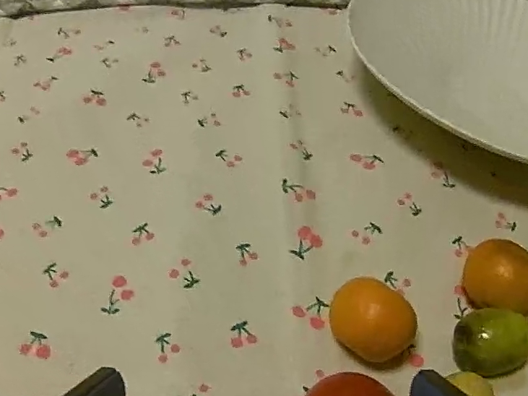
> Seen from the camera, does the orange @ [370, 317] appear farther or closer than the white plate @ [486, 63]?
Closer
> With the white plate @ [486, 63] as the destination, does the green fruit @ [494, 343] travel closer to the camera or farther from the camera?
Farther
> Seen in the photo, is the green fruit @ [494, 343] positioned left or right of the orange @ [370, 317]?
Right
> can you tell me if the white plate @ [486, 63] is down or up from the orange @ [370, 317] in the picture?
Up
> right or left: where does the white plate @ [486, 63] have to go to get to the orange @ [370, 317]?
Left
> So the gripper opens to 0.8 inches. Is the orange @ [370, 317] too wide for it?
Yes
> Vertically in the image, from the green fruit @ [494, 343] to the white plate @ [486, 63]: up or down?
Up
